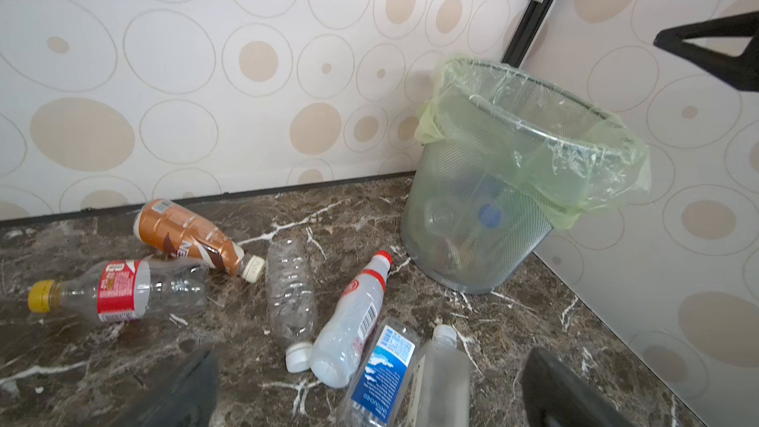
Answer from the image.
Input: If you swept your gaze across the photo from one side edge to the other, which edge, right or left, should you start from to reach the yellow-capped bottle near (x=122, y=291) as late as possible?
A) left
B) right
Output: B)
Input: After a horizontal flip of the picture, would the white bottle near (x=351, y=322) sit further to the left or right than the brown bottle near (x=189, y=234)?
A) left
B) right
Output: A)
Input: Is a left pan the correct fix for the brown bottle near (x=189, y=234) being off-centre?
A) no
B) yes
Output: B)
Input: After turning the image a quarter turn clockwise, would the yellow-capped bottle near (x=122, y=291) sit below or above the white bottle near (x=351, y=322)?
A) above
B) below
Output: A)
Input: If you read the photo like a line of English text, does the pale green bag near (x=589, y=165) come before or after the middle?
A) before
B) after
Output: B)
